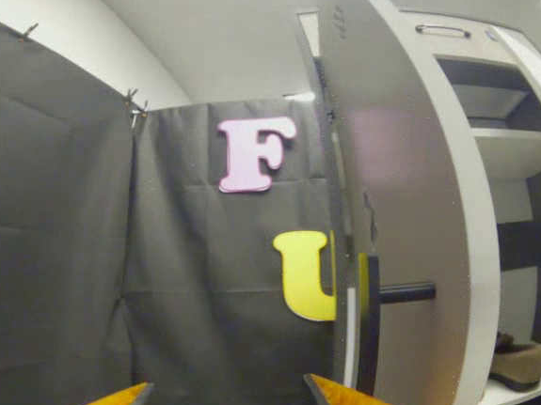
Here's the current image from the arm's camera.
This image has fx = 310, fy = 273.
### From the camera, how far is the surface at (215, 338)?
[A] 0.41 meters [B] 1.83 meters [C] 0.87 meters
C

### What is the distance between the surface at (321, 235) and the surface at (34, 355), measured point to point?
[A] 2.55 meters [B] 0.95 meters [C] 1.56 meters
B

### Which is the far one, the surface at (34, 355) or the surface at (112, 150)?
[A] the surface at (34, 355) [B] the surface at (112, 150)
B

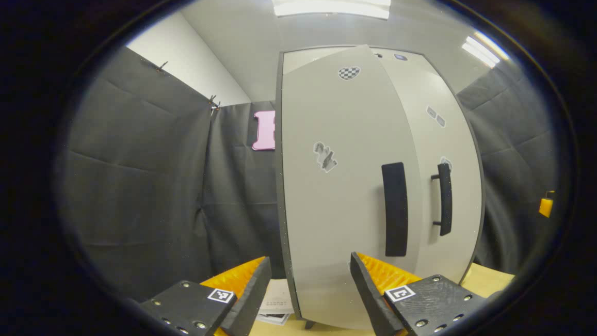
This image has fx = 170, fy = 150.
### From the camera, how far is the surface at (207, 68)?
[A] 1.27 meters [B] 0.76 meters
A

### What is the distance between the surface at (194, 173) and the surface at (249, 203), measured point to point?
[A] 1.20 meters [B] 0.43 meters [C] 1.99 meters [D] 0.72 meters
B

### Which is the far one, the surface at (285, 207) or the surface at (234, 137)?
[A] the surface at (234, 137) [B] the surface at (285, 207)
A

